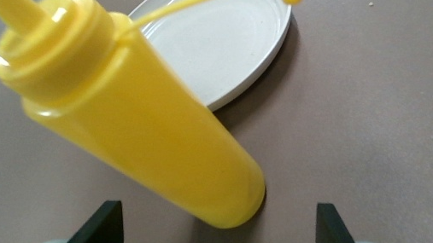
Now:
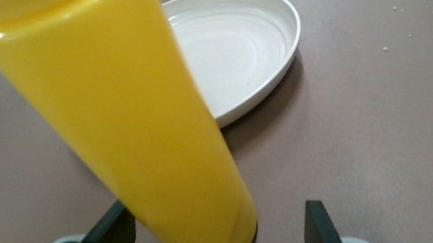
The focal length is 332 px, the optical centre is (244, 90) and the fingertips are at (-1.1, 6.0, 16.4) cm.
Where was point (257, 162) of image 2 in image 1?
[267, 124]
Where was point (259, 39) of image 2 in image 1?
[256, 10]
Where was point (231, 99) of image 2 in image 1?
[238, 71]
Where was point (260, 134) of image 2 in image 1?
[268, 99]
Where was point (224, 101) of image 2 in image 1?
[232, 74]
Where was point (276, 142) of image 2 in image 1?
[282, 104]
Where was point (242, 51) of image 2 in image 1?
[242, 24]
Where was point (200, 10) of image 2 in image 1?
out of view
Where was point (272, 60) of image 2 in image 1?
[270, 30]
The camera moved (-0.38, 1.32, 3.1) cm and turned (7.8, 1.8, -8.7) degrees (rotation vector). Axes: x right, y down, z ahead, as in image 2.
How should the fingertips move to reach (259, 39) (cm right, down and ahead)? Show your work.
In image 1: (256, 10)
Lens distortion: small
Corrected for the turn = (256, 10) rotated by (-7.8, -1.8, 8.7) degrees = (254, 58)
Shift in y = 58 − 39 = 19 px
Pixels from centre = 58 − 90 = -32 px
Depth = (focal length × move down − pixels from centre × move ahead) / shift = (332 × 1.32 − (-32) × 3.1) / 19 = (438.24 − (-99.2)) / 19 = 537.44 / 19 = 28.3 cm
Right of the camera = (x − centre x) × depth / focal length = (259 − 244) × 28.3 / 332 = 1.3 cm
Down from the camera = (y − centre y) × depth / focal length = (39 − 90) × 28.3 / 332 = -4.3 cm
Offset = (right, down, depth) − fingertips = (1.3, -4.3, 28.3) − (-1.1, 6.0, 16.4) = (2.4, -10.3, 11.9) cm
Would closing now pinch that exact spot? no
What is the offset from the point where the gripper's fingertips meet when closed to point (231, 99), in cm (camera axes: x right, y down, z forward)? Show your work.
In image 1: (238, 71)
Lens distortion: small
Corrected for the turn = (238, 71) rotated by (-7.8, -1.8, 8.7) degrees = (227, 115)
Shift in y = 115 − 99 = 16 px
Pixels from centre = 115 − 90 = 25 px
Depth = (focal length × move down − pixels from centre × move ahead) / shift = (332 × 1.32 − 25 × 3.1) / 16 = (438.24 − 77.5) / 16 = 360.74 / 16 = 22.5 cm
Right of the camera = (x − centre x) × depth / focal length = (231 − 244) × 22.5 / 332 = -0.9 cm
Down from the camera = (y − centre y) × depth / focal length = (99 − 90) × 22.5 / 332 = 0.6 cm
Offset = (right, down, depth) − fingertips = (-0.9, 0.6, 22.5) − (-1.1, 6.0, 16.4) = (0.2, -5.4, 6.1) cm
Would closing now pinch that exact spot? no
